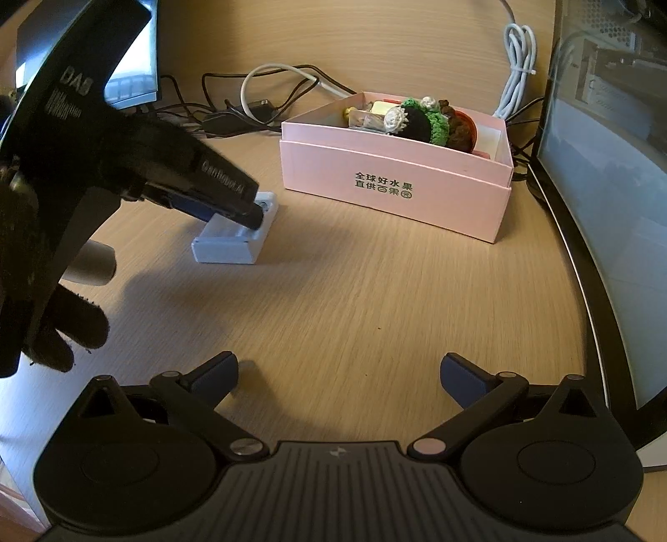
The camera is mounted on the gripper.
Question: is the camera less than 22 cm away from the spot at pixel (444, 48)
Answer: No

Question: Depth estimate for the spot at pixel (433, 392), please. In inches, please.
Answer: 6 in or so.

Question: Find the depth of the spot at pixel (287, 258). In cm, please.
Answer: The camera is 21 cm from the spot at pixel (287, 258).

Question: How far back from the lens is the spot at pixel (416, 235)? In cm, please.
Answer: Looks like 24 cm.

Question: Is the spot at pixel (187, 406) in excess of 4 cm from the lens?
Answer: Yes

